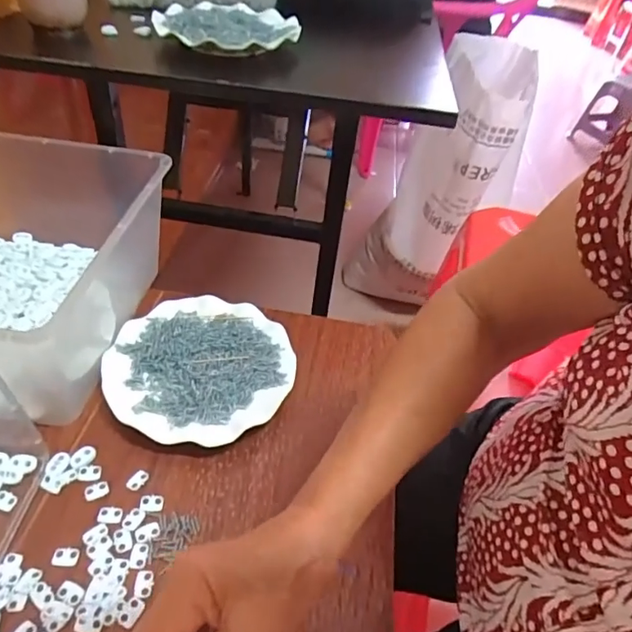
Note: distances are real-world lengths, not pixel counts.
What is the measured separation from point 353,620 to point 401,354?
202 millimetres

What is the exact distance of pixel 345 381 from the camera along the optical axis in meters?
0.537

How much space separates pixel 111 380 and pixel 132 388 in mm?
22

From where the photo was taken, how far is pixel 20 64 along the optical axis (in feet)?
1.846

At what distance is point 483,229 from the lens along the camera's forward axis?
979 mm

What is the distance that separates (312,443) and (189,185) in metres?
1.588

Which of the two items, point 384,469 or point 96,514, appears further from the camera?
point 96,514

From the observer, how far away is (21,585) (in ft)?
1.170

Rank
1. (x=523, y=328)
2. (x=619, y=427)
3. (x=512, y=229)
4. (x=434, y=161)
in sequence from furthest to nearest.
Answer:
(x=434, y=161)
(x=512, y=229)
(x=523, y=328)
(x=619, y=427)

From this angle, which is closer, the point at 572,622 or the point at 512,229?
the point at 572,622

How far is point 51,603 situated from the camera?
35.1 centimetres

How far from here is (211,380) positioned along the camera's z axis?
0.493 m

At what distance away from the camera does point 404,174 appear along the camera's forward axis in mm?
1138

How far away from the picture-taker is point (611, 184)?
24.9cm

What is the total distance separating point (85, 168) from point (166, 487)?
38.7 cm

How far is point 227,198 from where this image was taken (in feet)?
6.330

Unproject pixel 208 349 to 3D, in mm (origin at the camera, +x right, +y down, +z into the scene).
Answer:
(-113, 36, 525)

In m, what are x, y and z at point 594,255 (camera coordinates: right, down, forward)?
(0.142, -0.031, 0.262)

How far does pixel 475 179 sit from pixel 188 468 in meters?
0.867

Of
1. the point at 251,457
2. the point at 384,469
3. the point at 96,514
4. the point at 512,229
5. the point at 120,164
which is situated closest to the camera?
the point at 384,469

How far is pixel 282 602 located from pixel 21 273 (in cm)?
51.4

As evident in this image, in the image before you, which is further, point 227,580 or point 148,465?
point 148,465

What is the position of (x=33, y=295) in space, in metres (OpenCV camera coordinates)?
(-0.324, -0.024, 0.566)
